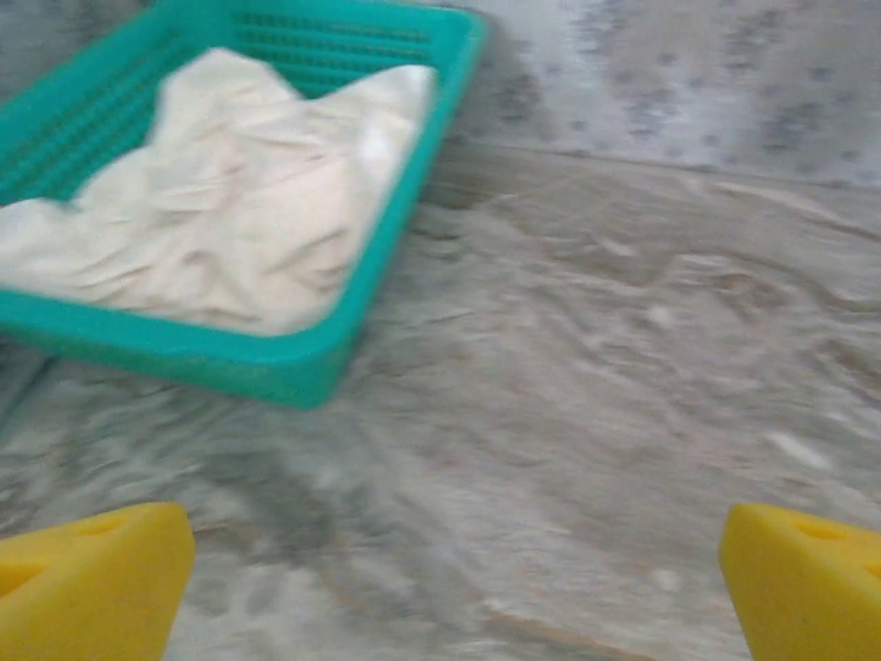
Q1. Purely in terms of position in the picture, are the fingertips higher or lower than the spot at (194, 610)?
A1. higher

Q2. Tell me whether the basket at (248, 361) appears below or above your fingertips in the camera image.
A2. above

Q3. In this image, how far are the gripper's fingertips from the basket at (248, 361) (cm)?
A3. 14.2

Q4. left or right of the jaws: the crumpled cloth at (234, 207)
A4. left

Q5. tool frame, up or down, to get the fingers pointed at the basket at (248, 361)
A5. down

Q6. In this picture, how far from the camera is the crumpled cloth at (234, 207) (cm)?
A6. 34.9

